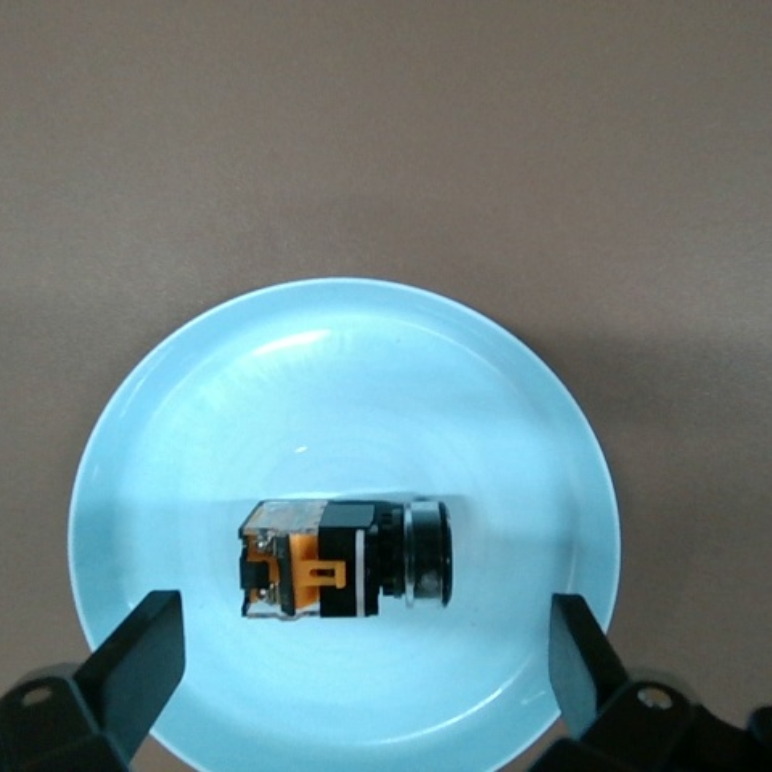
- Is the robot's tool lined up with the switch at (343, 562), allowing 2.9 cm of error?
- Yes.
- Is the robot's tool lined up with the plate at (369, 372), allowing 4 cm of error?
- No.
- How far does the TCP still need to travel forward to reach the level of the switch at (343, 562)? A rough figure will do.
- 0.03 m.
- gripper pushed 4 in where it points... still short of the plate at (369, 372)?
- No.
